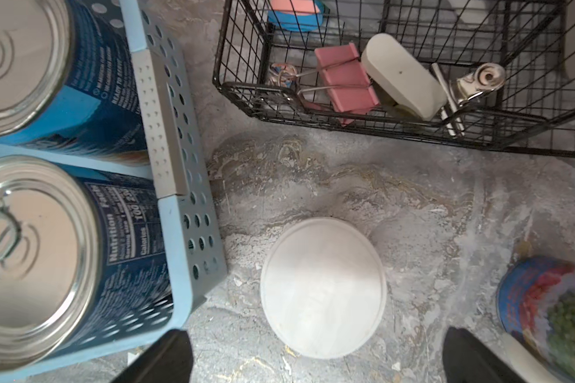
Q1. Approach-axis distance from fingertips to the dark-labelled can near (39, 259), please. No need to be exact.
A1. approximately 40 millimetres

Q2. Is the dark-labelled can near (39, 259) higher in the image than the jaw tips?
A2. yes

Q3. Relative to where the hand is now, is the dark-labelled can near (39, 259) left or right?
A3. left

